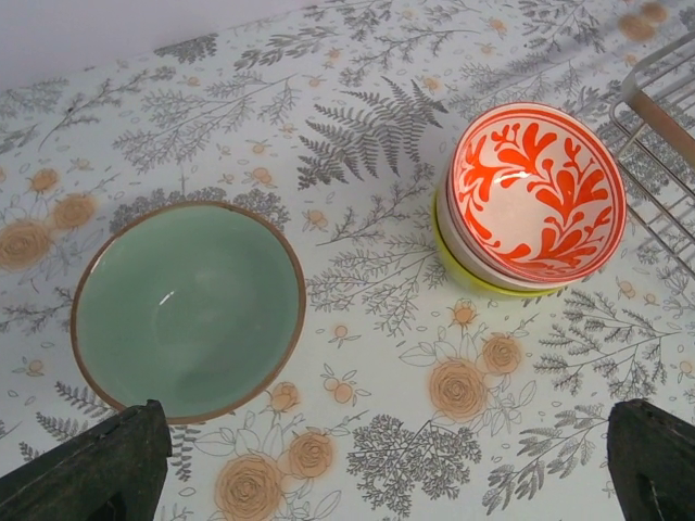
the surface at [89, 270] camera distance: 0.259 m.
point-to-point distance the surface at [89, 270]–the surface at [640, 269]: 0.384 m.
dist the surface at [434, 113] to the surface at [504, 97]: 0.072 m.
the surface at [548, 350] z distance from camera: 0.329 m.
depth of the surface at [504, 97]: 0.431 m.
